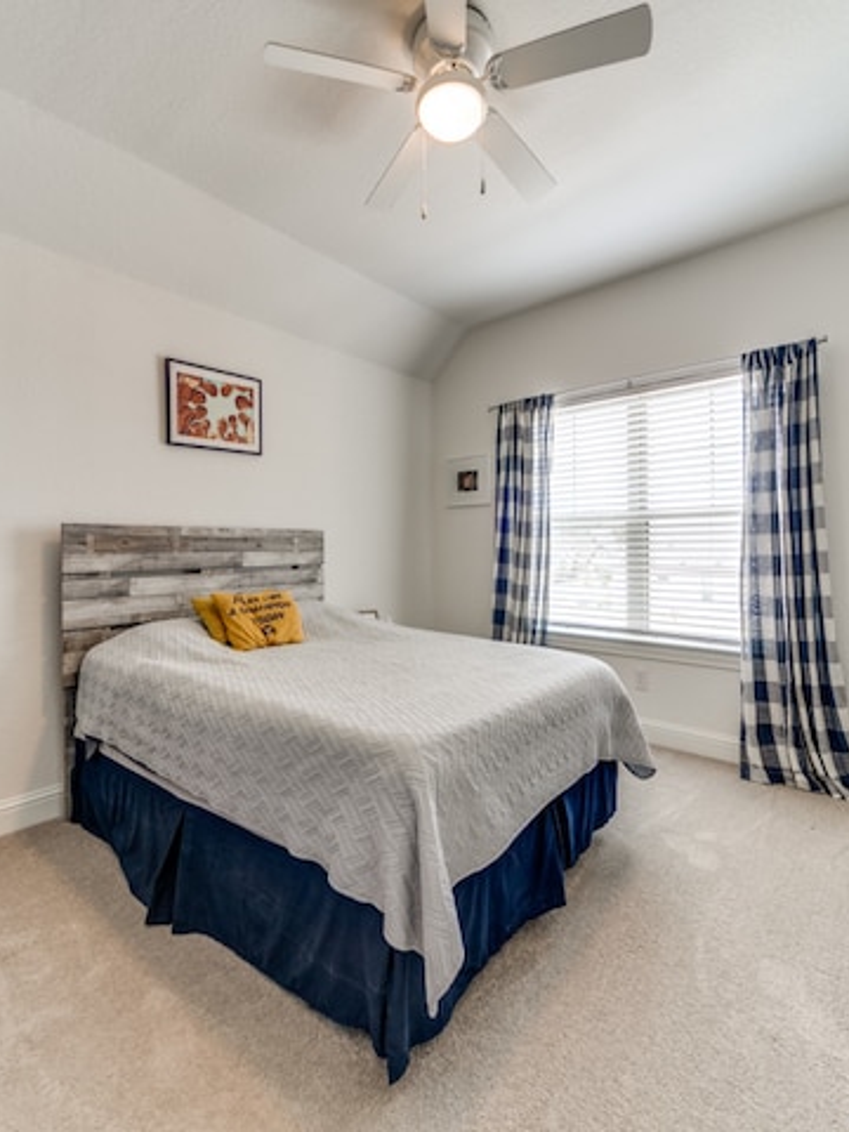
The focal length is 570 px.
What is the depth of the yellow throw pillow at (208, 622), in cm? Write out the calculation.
Endpoints: (204, 595), (223, 645)
Actual size ~ 25.4 cm
Apparent size = sqrt((223 - 204)**2 + (645 - 595)**2) = 53 px
Depth = focal length * actual size / apparent size = 570 * 25.4 / 53 = 273.2 cm
